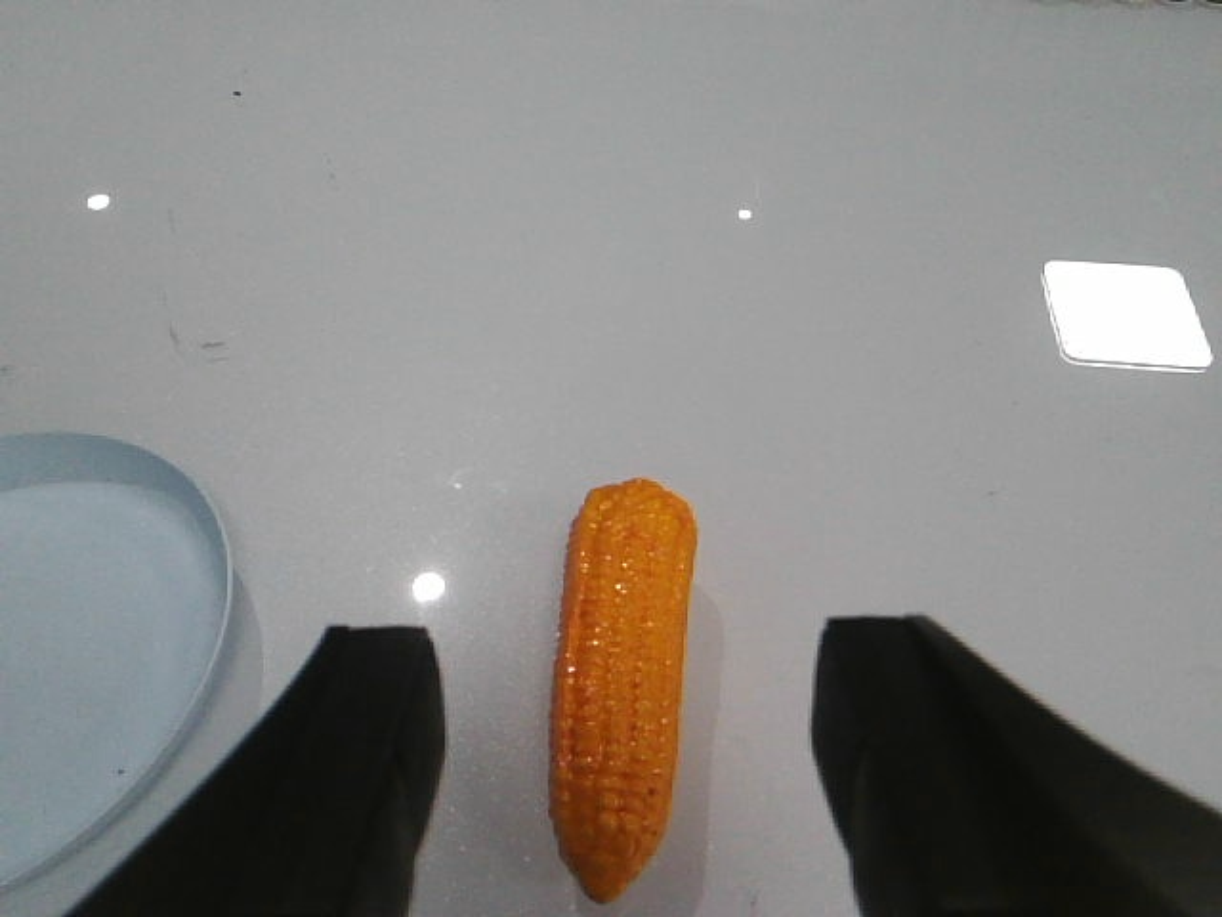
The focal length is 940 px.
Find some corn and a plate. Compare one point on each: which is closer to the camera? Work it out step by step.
Corn: pixel (617, 688), depth ≈ 28.7 cm
Plate: pixel (117, 574), depth ≈ 35.9 cm
Comparison: 28.7 < 35.9
Closer to the camera: corn
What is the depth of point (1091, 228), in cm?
48.5
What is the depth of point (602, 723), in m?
0.282
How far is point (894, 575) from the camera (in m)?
0.356
